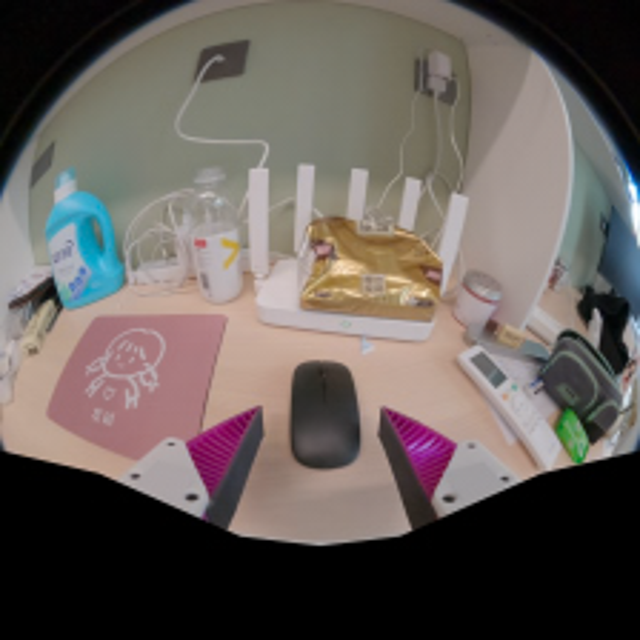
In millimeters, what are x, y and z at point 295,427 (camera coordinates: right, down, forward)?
(-19, 83, 180)

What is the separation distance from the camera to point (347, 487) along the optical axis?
16.2cm

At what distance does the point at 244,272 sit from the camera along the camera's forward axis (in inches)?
16.02

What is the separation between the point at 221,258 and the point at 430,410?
0.295 m

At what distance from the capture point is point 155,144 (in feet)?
0.901

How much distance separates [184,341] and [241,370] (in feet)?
0.292

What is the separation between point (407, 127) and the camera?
315mm

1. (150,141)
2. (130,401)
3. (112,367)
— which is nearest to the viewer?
(130,401)

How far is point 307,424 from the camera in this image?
0.585 ft

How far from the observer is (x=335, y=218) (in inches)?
10.11

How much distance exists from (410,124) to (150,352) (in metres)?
0.529

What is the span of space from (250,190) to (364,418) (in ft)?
0.891

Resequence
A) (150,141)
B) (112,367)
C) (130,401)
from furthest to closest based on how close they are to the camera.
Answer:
(150,141), (112,367), (130,401)

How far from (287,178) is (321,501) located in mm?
430

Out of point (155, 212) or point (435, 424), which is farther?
point (155, 212)

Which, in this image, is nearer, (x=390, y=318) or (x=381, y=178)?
(x=390, y=318)

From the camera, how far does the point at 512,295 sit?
29.4 centimetres

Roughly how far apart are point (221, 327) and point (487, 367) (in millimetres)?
328

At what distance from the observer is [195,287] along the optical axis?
1.208 feet

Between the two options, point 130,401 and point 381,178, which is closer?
point 130,401

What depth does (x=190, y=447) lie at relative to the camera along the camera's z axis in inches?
3.80

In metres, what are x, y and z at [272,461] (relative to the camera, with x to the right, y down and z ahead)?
(-0.038, 0.114, 0.176)

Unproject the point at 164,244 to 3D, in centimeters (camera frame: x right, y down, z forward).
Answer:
(-29.7, -14.3, 39.3)
